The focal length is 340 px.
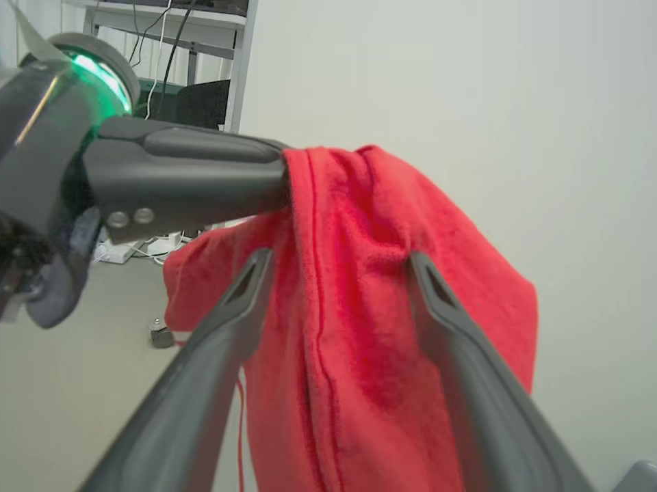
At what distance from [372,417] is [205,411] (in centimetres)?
5.1

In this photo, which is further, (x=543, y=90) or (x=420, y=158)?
(x=420, y=158)

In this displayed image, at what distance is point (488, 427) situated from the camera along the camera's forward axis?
5.6 cm

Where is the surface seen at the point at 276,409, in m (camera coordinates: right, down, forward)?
(-0.016, 0.051, 0.105)

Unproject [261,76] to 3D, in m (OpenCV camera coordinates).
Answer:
(-0.142, -0.360, 0.707)

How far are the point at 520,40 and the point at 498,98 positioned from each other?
81mm

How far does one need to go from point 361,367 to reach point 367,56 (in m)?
0.615

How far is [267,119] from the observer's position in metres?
0.725

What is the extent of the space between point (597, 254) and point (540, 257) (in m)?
0.076

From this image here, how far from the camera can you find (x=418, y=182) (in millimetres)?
111

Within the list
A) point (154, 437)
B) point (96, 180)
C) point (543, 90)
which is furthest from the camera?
point (543, 90)

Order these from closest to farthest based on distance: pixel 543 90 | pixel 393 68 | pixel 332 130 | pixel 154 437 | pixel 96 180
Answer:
pixel 154 437 < pixel 96 180 < pixel 543 90 < pixel 393 68 < pixel 332 130

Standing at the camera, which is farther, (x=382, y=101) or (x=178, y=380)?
(x=382, y=101)

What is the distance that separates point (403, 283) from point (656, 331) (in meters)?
0.586

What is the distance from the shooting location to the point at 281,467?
10.0cm

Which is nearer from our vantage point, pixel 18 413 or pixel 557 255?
pixel 557 255

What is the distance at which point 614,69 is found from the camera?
414mm

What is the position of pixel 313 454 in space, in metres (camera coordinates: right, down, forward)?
(-0.004, 0.059, 0.093)

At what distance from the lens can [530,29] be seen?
45.3 cm

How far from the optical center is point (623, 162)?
0.431 metres

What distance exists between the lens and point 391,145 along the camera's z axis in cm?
59.5

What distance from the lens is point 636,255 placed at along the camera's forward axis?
1.461 ft

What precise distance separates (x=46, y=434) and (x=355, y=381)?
2.456 feet
